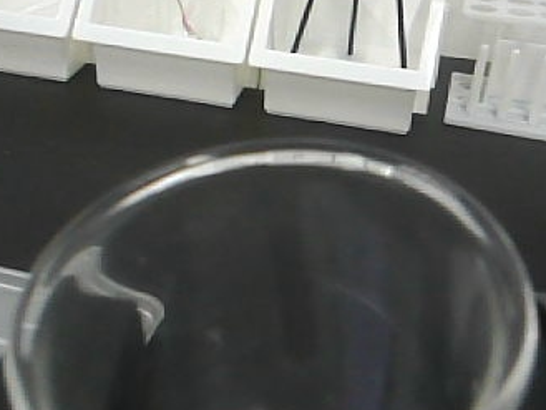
For this image, determine the depth of the point at (372, 58).
1: 183 cm 2: 84 cm 3: 39 cm
Answer: 2
For this image, determine the depth of the point at (82, 292).
1: 10 cm 2: 6 cm
Answer: 1
For this image, determine the depth of the point at (541, 327).
1: 5 cm 2: 11 cm 3: 24 cm
Answer: 2
For this image, determine the depth of the point at (135, 218).
1: 11 cm 2: 6 cm 3: 20 cm 4: 4 cm
Answer: 1
For this image, determine the depth of the point at (306, 404).
1: 19 cm 2: 13 cm 3: 44 cm 4: 29 cm
Answer: 2
For this image, determine the depth of the point at (254, 331).
1: 13 cm 2: 6 cm
Answer: 1
Work out how far the point at (48, 206) is from the camera's viewpoint.
1: 58 cm 2: 30 cm
Answer: 1
